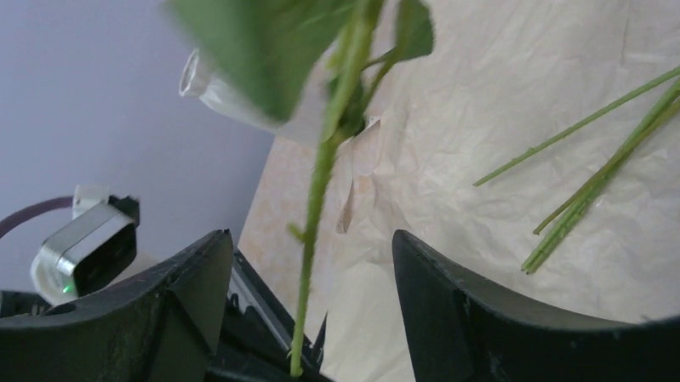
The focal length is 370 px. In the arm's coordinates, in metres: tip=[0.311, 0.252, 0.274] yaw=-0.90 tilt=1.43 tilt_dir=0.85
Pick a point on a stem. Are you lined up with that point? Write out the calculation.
Stem: pixel (663, 77)
Going straight down, the gripper lands at: (565, 303)
Offset right in the image ≈ 0.113 m
Offset up in the image ≈ 0.133 m
Image right, in the arm's axes = (cos(yaw), sin(yaw)) = (cos(-0.90), sin(-0.90)) = (0.622, -0.783)
Image up, in the arm's axes = (-sin(yaw), cos(yaw)) = (0.783, 0.622)
Move = offset right × image right + offset up × image up = 0.113 × (0.622, -0.783) + 0.133 × (0.783, 0.622) = (0.174, -0.006) m
Goal = tip + move = (0.311, 0.252) + (0.174, -0.006) = (0.485, 0.246) m
Distance to move = √(0.174² + (-0.006)²) = 0.174 m
Lined up (within 0.02 m)? 0.174 ≥ 0.02, so no
